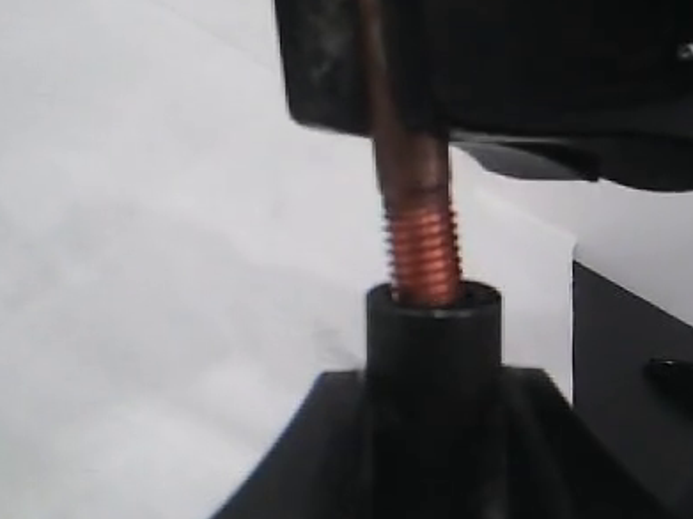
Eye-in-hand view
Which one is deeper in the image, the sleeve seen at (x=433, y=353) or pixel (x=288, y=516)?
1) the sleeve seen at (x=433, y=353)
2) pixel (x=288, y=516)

1

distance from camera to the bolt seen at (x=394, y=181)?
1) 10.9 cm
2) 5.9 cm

1

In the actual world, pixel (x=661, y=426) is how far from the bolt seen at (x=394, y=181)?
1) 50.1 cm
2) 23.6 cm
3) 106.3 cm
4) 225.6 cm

1

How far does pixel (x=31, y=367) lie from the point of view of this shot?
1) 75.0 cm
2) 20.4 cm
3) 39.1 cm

3

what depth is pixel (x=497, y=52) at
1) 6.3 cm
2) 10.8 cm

2

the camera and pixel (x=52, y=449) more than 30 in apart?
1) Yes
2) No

2

